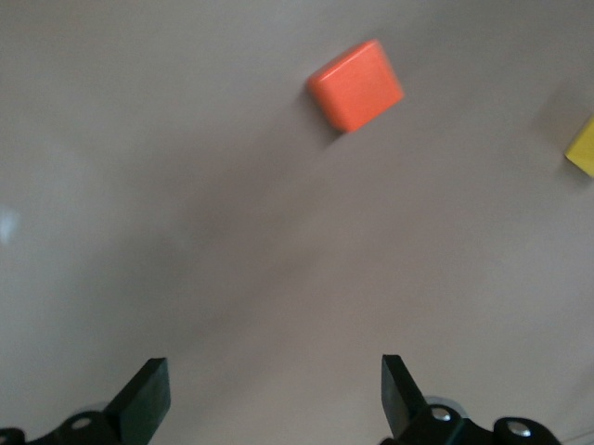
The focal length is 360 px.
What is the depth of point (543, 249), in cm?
41.9
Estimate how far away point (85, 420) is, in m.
0.103
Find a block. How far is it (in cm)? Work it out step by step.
Pixel: (355, 87)
Opposite edges: (338, 58), (376, 116)
Size in pixels = sqrt((376 - 338)**2 + (116 - 58)**2) = 69 px
Actual size ~ 5.2 cm
Depth = focal length * actual size / size in pixels = 360 * 5.2 / 69 = 27.1 cm
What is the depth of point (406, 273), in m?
0.396
